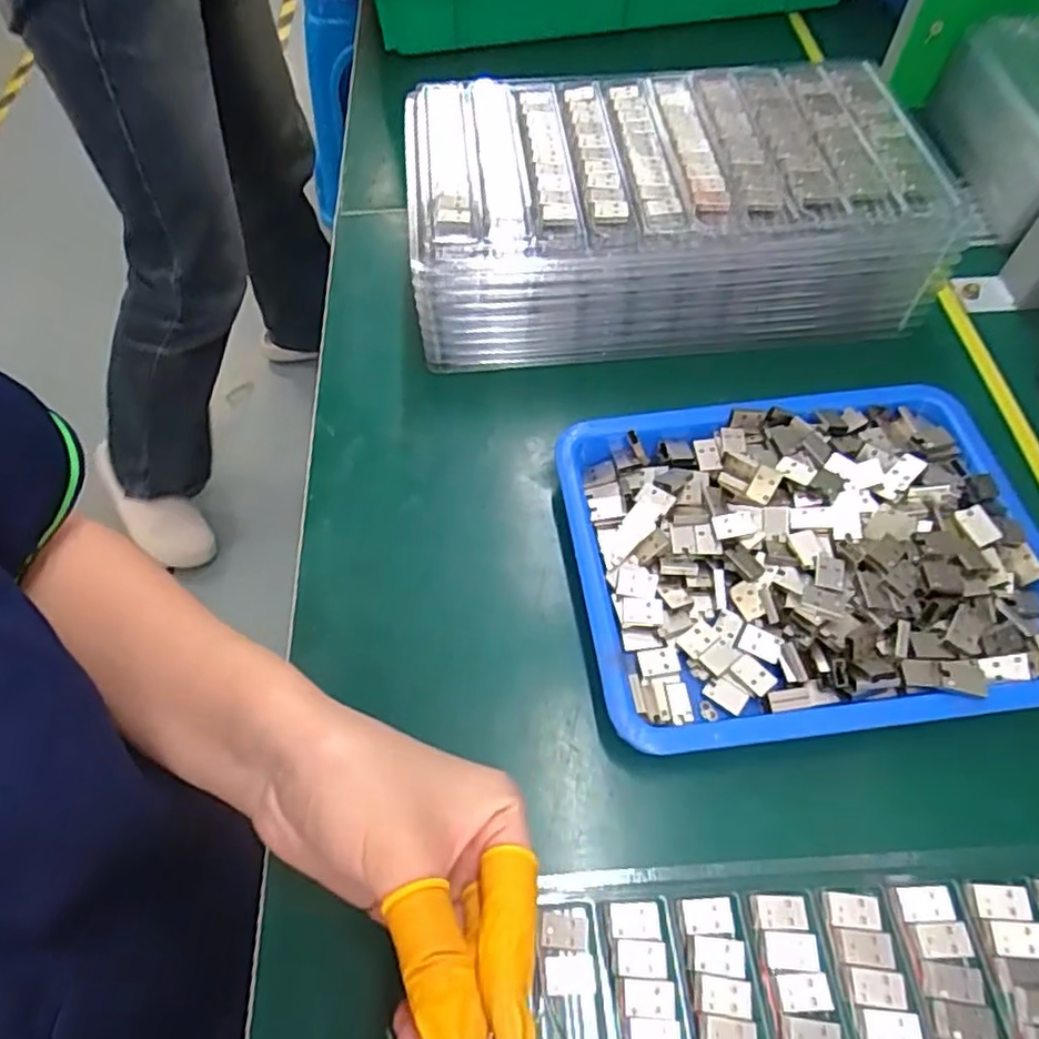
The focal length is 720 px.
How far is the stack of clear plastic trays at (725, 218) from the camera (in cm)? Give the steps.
Edges: (409, 233), (969, 203)
True size ≈ 34.5 cm
Size in pixels = √((969 - 409)² + (233 - 203)²) = 561 px
Depth = focal length · true size / size in pixels = 720 · 34.5 / 561 = 44.3 cm
